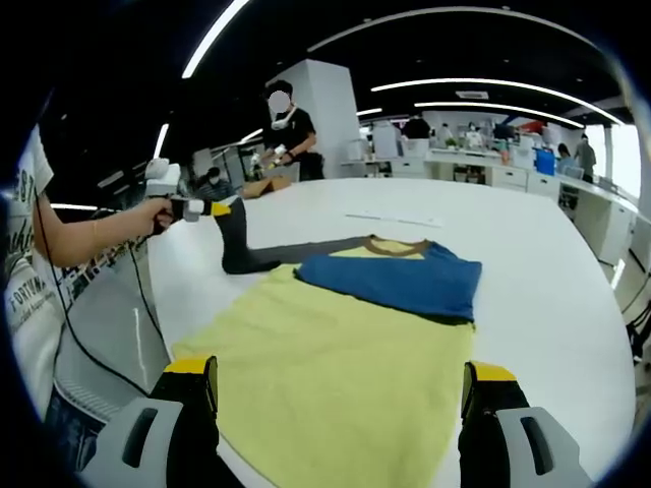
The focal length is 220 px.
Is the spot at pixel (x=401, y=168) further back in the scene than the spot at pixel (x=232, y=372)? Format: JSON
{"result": true}
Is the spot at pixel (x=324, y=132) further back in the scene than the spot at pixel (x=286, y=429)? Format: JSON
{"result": true}
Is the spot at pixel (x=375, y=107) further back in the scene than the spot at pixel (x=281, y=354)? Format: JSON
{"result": true}
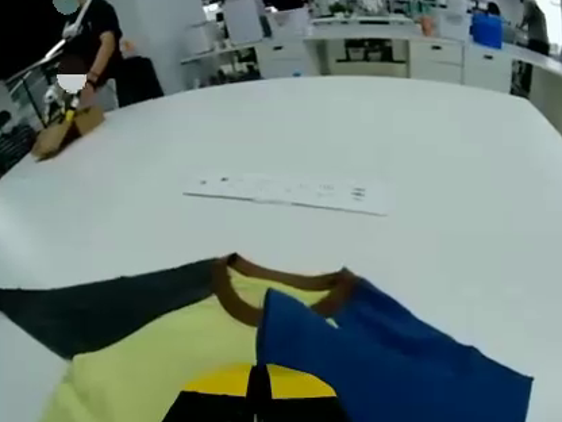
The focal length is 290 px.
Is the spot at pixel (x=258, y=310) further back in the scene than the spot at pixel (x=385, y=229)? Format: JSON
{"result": false}
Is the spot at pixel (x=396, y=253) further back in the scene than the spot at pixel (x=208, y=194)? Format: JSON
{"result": false}
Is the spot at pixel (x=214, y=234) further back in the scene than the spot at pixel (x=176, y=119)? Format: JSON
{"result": false}
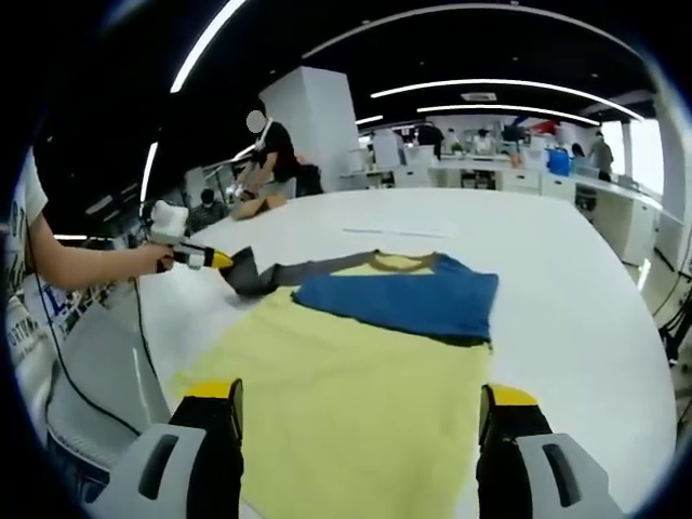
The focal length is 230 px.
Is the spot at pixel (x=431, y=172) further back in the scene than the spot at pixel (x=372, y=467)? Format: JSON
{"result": true}
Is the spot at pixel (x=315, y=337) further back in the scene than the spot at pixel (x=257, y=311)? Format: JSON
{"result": false}
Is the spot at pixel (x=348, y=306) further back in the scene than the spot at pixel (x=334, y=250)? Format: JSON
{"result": false}
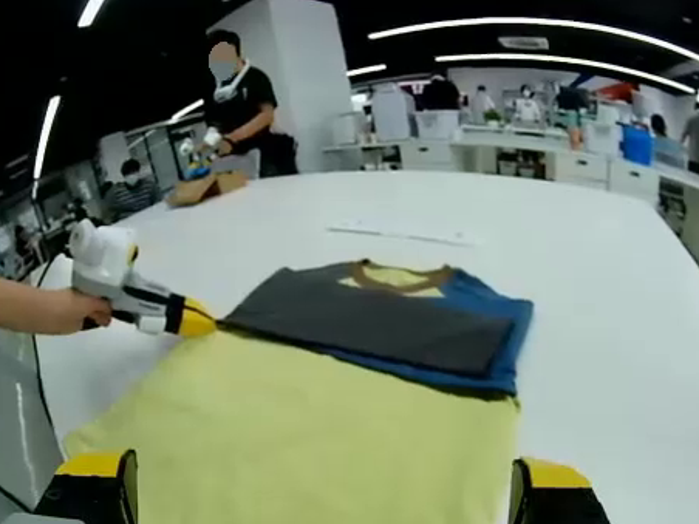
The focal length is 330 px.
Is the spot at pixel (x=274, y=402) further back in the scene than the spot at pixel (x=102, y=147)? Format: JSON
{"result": false}
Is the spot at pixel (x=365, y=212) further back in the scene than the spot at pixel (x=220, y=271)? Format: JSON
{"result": true}
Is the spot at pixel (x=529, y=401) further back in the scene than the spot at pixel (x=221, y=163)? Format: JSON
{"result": false}
